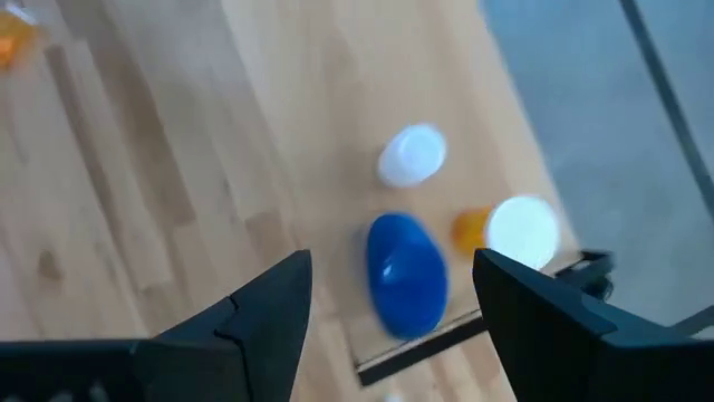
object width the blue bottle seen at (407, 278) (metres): 0.04
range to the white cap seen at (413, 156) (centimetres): 22
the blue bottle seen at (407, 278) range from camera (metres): 0.18
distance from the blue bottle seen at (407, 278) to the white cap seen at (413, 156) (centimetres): 8
